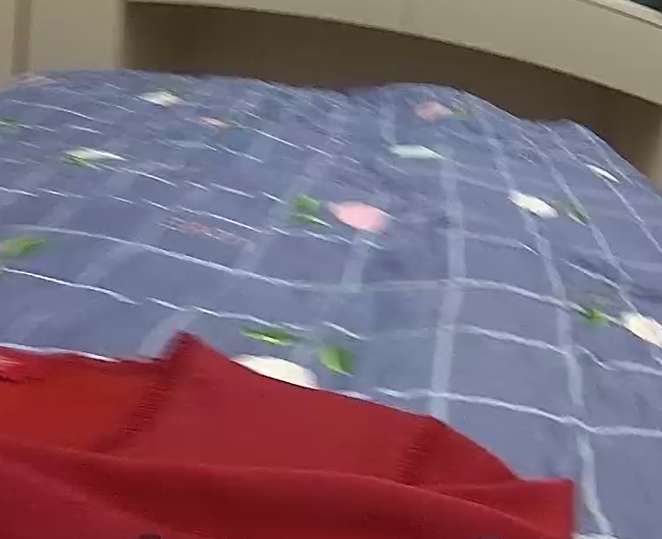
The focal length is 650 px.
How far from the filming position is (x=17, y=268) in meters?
0.36

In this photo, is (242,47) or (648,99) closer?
(648,99)

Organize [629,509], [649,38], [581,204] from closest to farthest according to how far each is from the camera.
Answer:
[629,509] < [581,204] < [649,38]

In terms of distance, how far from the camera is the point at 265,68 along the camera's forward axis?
66.59 inches

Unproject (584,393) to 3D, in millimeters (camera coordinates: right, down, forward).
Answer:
(129, 59, 311)

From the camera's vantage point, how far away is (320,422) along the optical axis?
23.4 cm

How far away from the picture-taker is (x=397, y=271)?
1.421ft

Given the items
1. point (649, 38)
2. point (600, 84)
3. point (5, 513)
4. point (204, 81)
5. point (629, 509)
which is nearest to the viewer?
point (5, 513)

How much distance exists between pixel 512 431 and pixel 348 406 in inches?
3.14

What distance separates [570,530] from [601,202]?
56.9 cm

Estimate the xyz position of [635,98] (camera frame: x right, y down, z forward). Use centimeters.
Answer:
(79.6, -48.2, 157.0)

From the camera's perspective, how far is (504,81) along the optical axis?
161.6cm

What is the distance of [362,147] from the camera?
763 millimetres

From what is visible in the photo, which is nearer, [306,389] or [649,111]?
[306,389]

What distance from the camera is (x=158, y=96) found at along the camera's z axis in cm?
88.4

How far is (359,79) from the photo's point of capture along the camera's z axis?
66.06 inches

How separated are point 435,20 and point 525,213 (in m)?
1.01

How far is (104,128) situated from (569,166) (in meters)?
0.58

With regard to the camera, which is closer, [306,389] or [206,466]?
[206,466]

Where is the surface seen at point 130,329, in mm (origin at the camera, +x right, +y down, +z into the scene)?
(-101, 29, 320)

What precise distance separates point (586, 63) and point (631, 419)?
1375mm

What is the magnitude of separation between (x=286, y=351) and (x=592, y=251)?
327mm

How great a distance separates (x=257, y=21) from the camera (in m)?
1.64
